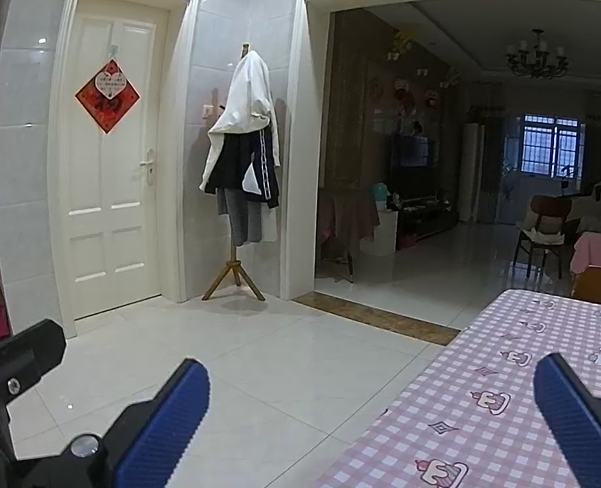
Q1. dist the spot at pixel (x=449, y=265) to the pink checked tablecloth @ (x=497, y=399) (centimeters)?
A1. My estimate is 352.6 cm.

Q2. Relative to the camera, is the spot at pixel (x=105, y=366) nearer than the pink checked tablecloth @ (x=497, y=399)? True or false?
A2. false

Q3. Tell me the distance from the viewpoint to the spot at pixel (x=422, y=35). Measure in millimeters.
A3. Somewhere near 4078 mm.

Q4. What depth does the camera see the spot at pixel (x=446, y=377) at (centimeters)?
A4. Looks like 50.4 cm.

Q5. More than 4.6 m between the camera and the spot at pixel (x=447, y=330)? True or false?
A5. false

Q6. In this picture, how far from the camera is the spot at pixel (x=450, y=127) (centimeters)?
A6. 552.2 cm from the camera.

